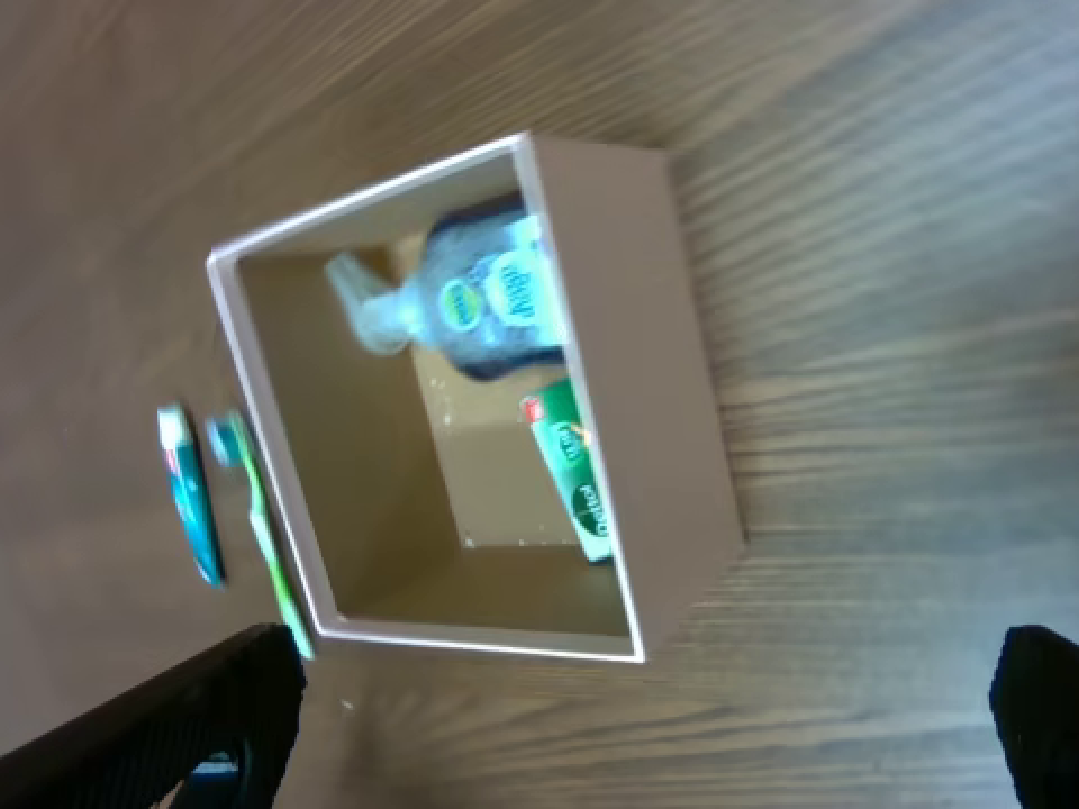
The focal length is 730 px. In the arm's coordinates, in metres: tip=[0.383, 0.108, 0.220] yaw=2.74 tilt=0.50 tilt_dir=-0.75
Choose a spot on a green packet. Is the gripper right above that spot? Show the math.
Green packet: at (549, 405)
Going straight down, the gripper lands at: (904, 357)
Gap right in the image ≈ -0.155 m
Gap up in the image ≈ -0.034 m
Image right, in the arm's axes = (cos(yaw), sin(yaw)) = (cos(2.74), sin(2.74)) = (-0.920, 0.391)
Image up, in the arm's axes = (-sin(yaw), cos(yaw)) = (-0.391, -0.920)
Move = gap right * image right + gap up * image up = -0.155 * (-0.920, 0.391) + (-0.034) * (-0.391, -0.920) = (0.156, -0.029) m
New position = tip + move = (0.383, 0.108) + (0.156, -0.029) = (0.539, 0.079) m
Distance to move = sqrt(0.156^2 + (-0.029)^2) = 0.159 m
Lined up (within 0.02 m)? 0.159 >= 0.02, so no
